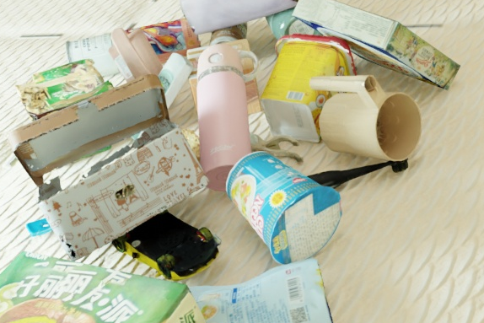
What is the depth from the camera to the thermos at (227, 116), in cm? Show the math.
Opposite edges: (213, 44), (224, 191)
Real size parallel to the image plane ~ 19.1 cm
Apparent size = sqrt((224 - 213)**2 + (191 - 44)**2) = 147 px
Focal length ~ 770 px
Depth = focal length * real size / apparent size = 770 * 19.1 / 147 = 100.0 cm
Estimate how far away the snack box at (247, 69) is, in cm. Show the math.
Opposite edges: (248, 40), (248, 113)
Real size parallel to the image plane ~ 10.7 cm
Apparent size = 113 - 40 = 73 px
Depth = focal length * real size / apparent size = 770 * 10.7 / 73 = 112.9 cm
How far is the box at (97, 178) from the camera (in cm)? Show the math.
Opposite edges: (38, 202), (182, 132)
Real size parallel to the image plane ~ 18.5 cm
Apparent size = sqrt((182 - 38)**2 + (202 - 132)**2) = 160 px
Depth = focal length * real size / apparent size = 770 * 18.5 / 160 = 89.0 cm
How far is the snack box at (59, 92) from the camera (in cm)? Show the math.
Opposite edges: (22, 102), (99, 71)
Real size parallel to the image plane ~ 11.7 cm
Apparent size = sqrt((99 - 22)**2 + (102 - 71)**2) = 83 px
Depth = focal length * real size / apparent size = 770 * 11.7 / 83 = 108.5 cm
